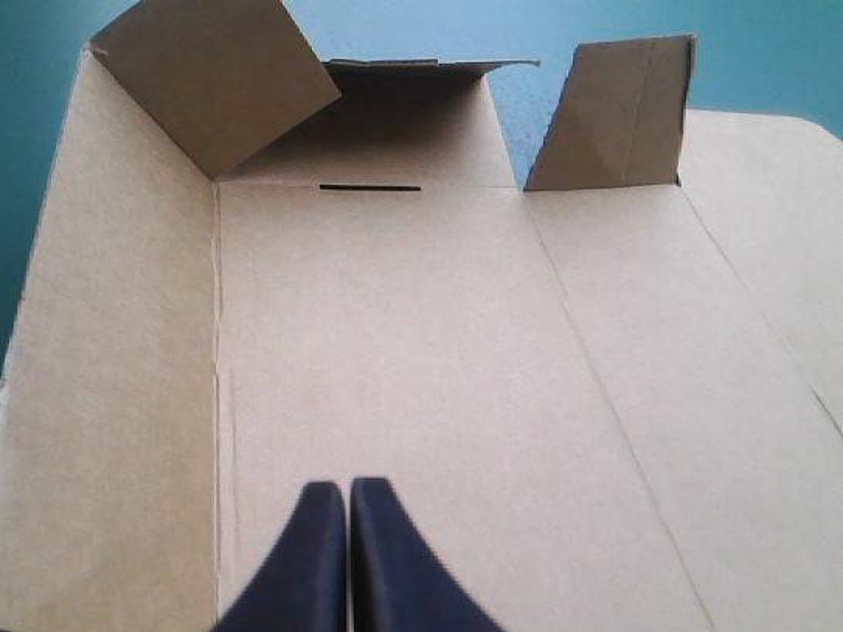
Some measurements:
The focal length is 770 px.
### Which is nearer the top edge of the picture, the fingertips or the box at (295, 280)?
the box at (295, 280)

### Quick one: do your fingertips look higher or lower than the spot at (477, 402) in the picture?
lower

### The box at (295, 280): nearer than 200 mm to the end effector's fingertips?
no

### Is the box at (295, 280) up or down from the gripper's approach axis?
down

